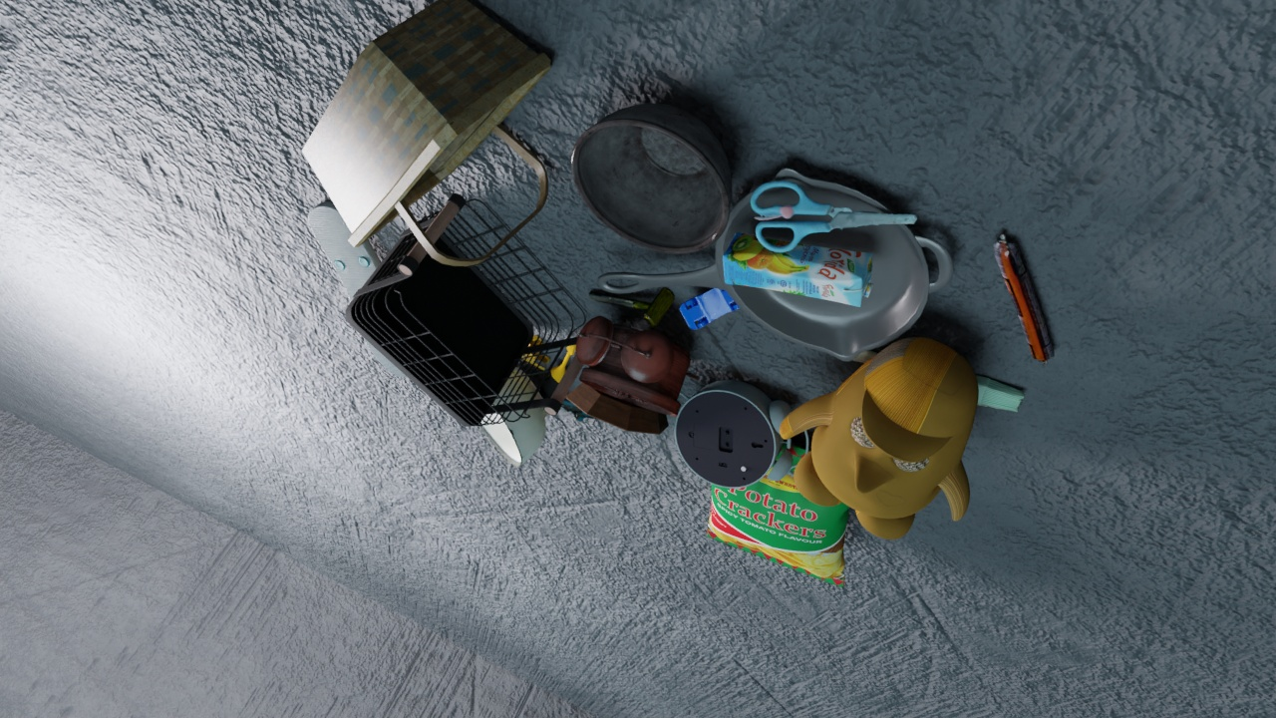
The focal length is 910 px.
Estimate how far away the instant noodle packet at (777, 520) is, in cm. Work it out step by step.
Edges: (711, 489), (844, 539)
Physical size ≈ 18.0 cm
Apparent size = √((844 - 711)² + (539 - 489)²) = 142 px
Distance from the camera = focal length · physical size / apparent size = 910 · 18.0 / 142 = 115.4 cm
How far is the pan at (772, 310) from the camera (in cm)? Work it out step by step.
Edges: (599, 285), (951, 260)
Physical size ≈ 33.2 cm
Apparent size = √((951 - 599)² + (285 - 260)²) = 353 px
Distance from the camera = focal length · physical size / apparent size = 910 · 33.2 / 353 = 85.6 cm
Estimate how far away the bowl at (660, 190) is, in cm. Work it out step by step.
Edges: (573, 177), (731, 177)
Physical size ≈ 13.7 cm
Apparent size = 731 - 573 = 158 px
Distance from the camera = focal length · physical size / apparent size = 910 · 13.7 / 158 = 78.9 cm
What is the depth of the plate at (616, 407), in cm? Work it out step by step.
Edges: (570, 392), (663, 430)
Physical size ≈ 12.4 cm
Apparent size = √((663 - 570)² + (430 - 392)²) = 100 px
Distance from the camera = focal length · physical size / apparent size = 910 · 12.4 / 100 = 112.8 cm
